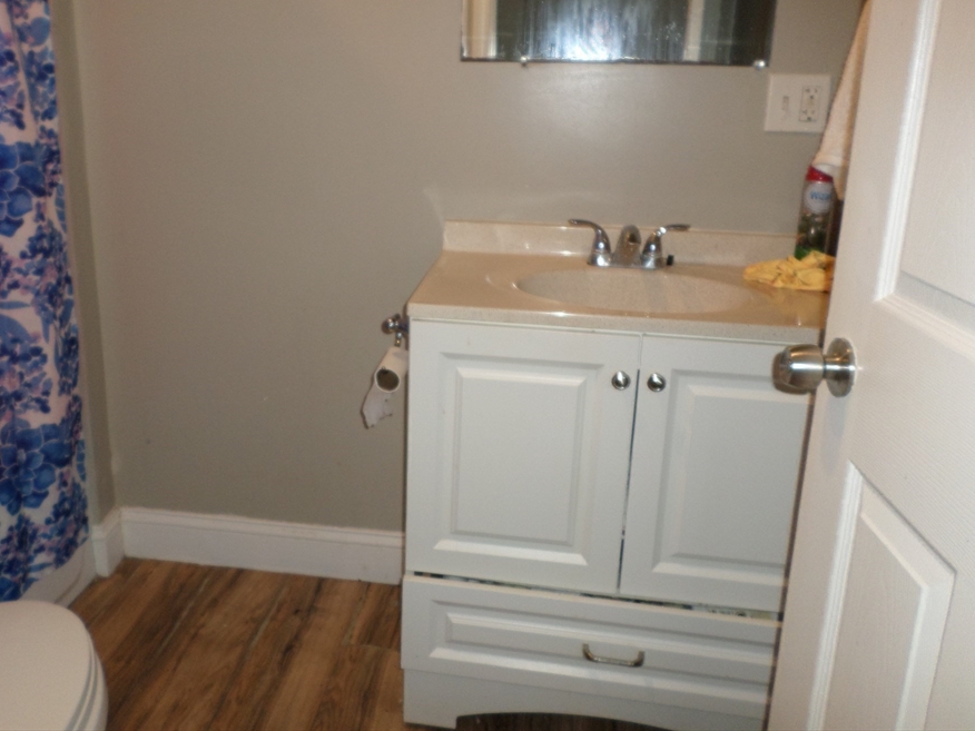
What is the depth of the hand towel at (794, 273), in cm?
159.5
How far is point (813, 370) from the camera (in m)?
0.878
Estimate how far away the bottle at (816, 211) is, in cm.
164.1
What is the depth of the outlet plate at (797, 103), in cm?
168.2
